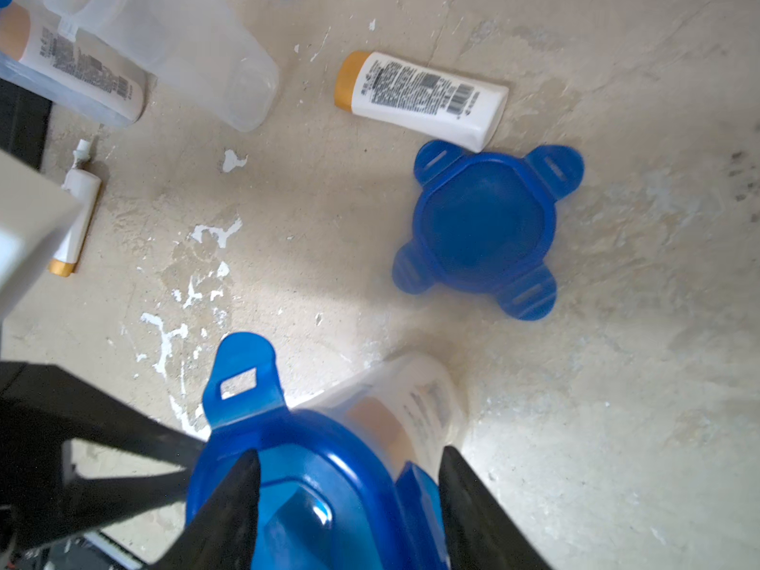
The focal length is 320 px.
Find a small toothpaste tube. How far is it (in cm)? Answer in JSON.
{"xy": [447, 106], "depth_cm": 20.5}
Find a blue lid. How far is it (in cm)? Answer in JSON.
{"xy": [485, 218], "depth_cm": 21.1}
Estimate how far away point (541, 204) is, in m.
0.20
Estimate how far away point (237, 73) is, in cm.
25.2
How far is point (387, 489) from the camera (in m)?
0.09
